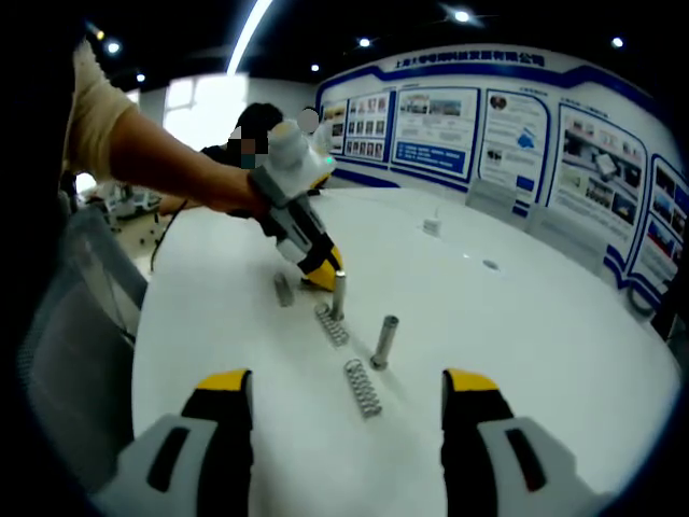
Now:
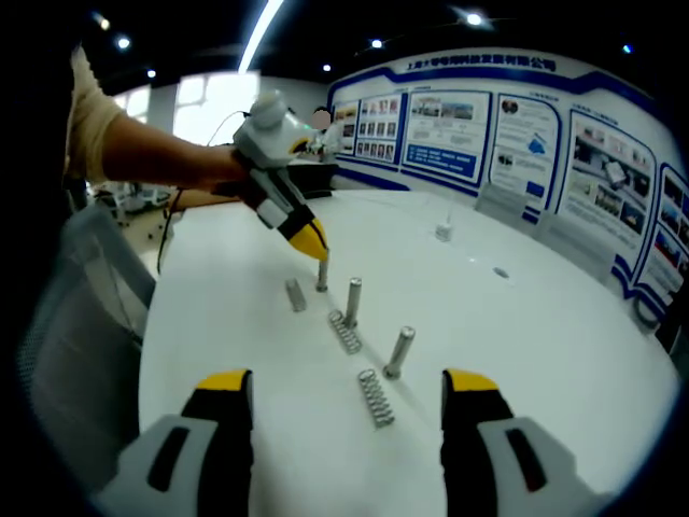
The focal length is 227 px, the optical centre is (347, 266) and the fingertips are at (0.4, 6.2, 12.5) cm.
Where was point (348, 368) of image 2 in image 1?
[335, 360]
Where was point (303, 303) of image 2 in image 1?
[290, 297]
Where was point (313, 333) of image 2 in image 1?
[302, 327]
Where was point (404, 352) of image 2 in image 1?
[389, 342]
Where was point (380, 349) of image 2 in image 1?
[366, 340]
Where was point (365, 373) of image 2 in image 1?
[351, 363]
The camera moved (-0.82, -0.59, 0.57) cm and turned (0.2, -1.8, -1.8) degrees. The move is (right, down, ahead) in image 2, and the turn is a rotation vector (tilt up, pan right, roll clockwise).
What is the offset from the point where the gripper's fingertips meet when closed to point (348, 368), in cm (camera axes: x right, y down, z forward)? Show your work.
Same point in image 1: (335, 360)
Lens distortion: small
Corrected for the turn = (335, 360) rotated by (-0.2, 1.8, 1.8) degrees = (339, 360)
Shift in x = 339 - 348 = -9 px, too small to triangulate
Depth by eye ≈ 19.3 cm
Right of the camera ≈ 0.0 cm
Down from the camera ≈ 9.4 cm
From the fingertips = (right, down, depth) - fingertips = (0.0, 9.4, 19.3) - (0.4, 6.2, 12.5) = (-0.4, 3.2, 6.8) cm
Between the fingers? no
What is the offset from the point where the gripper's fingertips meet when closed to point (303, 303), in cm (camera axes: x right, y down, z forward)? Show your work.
Same point in image 1: (290, 297)
Lens distortion: small
Corrected for the turn = (290, 297) rotated by (-0.2, 1.8, 1.8) degrees = (297, 296)
Shift in y = 296 - 303 = -7 px, too small to triangulate
Depth by eye ≈ 26.1 cm
Right of the camera ≈ -5.3 cm
Down from the camera ≈ 4.4 cm
From the fingertips = (right, down, depth) - fingertips = (-5.3, 4.4, 26.1) - (0.4, 6.2, 12.5) = (-5.7, -1.8, 13.6) cm
Between the fingers? no
